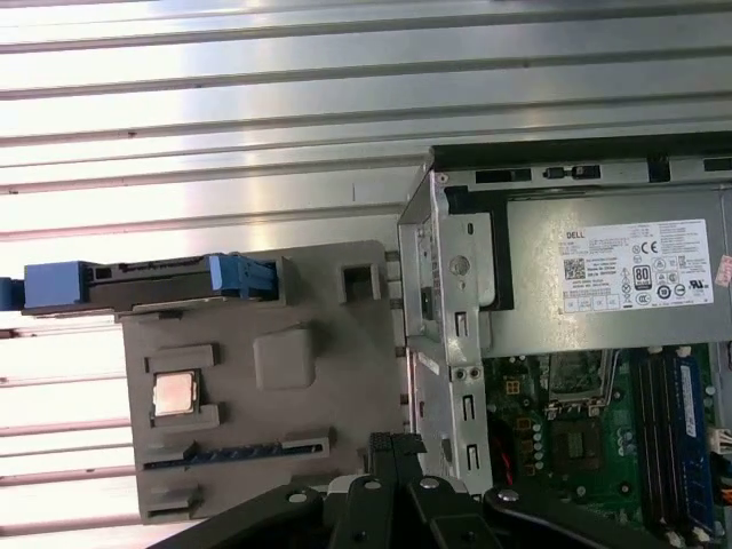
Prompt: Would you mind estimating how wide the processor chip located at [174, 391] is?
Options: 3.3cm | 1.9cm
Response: 3.3cm

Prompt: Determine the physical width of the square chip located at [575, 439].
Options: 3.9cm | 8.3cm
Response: 3.9cm

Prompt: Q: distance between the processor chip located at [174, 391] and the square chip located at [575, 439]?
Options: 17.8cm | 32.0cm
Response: 32.0cm

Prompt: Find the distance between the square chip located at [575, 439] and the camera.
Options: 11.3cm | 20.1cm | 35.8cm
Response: 35.8cm

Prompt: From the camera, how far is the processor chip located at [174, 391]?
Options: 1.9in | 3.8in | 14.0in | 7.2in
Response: 14.0in

